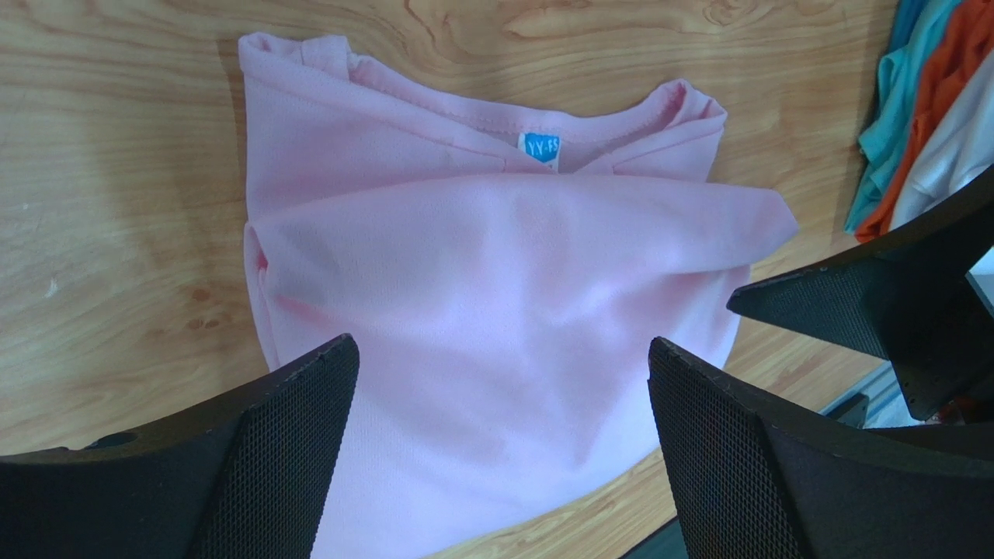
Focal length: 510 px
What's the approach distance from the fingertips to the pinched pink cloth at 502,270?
2.2 inches.

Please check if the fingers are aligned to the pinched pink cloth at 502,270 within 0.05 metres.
Yes.

